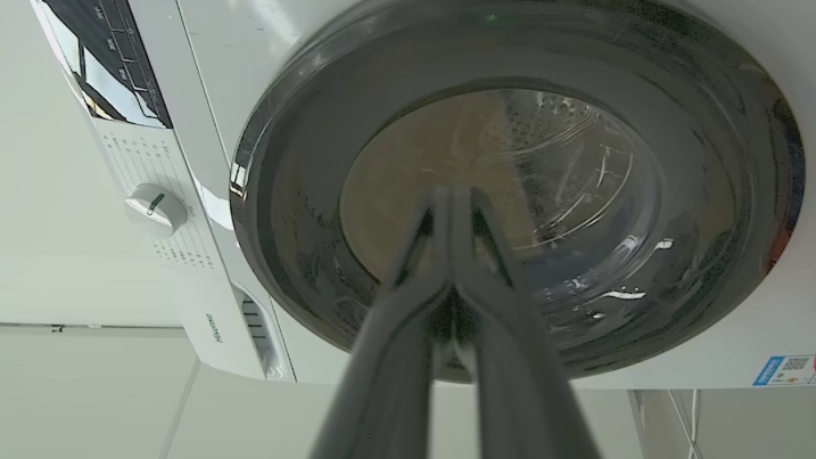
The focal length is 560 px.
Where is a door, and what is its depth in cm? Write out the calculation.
Position in the image: (746, 144)
Opposite edges: (244, 133), (792, 197)
Apparent size = sqrt((792 - 244)^2 + (197 - 133)^2) = 552 px
True size ≈ 43.6 cm
Distance = focal length * true size / apparent size = 560 * 43.6 / 552 = 44.2 cm
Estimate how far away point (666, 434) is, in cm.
139.9
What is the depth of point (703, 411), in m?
1.21
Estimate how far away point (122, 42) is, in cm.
43.7
